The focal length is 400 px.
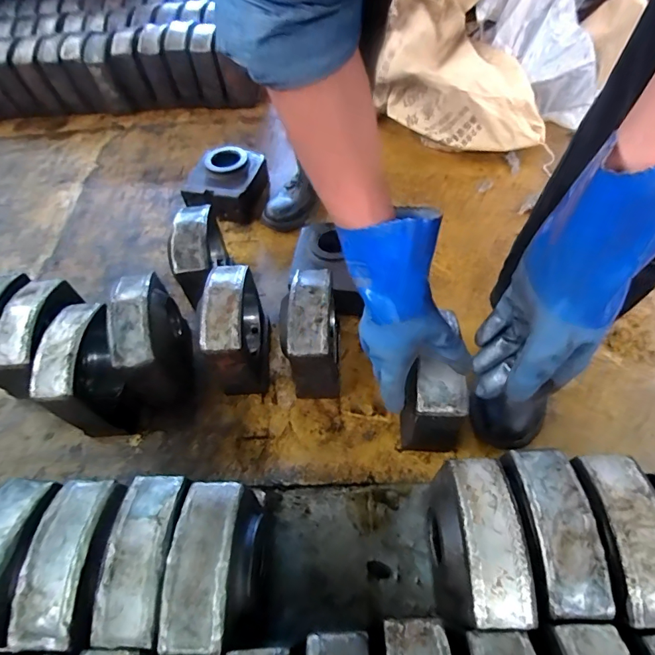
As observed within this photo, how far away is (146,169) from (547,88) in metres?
1.137

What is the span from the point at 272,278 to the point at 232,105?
0.727 meters

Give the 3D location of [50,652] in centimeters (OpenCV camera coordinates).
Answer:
(-26.8, 31.4, 39.0)

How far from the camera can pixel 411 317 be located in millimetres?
431

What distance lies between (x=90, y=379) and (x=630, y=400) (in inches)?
35.65

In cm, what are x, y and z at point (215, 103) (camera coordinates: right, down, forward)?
(-36.3, -72.3, 130.1)

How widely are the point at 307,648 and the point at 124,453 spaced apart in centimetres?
43.7

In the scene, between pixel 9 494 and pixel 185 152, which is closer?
pixel 9 494

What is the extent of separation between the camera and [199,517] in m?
0.434

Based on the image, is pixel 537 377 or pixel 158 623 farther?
pixel 158 623

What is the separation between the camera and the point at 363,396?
0.699 m

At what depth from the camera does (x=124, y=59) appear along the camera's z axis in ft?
3.926

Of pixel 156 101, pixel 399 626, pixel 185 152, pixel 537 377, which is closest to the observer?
pixel 537 377

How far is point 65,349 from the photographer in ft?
1.843

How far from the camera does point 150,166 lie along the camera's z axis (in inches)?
45.97

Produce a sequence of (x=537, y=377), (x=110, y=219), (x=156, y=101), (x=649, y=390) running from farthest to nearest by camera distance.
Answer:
(x=156, y=101) → (x=110, y=219) → (x=649, y=390) → (x=537, y=377)

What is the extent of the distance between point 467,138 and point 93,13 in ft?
4.394

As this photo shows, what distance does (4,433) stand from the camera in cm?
68.3

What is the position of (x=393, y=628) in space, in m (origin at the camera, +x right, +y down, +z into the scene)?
(0.063, 0.289, 0.386)

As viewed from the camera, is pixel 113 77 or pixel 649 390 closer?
pixel 649 390

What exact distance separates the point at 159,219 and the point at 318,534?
0.820 m

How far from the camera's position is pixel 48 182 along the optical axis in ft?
3.795

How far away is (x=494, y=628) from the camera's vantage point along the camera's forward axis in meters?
0.386
